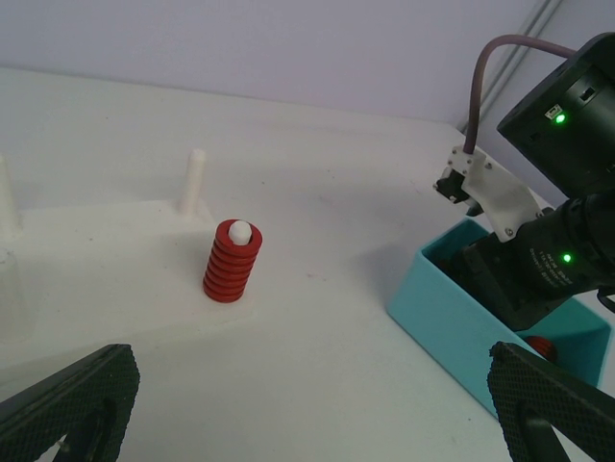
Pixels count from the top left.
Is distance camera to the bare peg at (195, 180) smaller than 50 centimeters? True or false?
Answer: True.
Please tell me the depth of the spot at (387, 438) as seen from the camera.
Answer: I'd estimate 24.1 centimeters.
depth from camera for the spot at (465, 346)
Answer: 27.6 centimeters, roughly.
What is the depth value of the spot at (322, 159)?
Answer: Maybe 48.5 centimeters.
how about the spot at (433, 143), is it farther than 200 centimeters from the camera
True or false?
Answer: False.
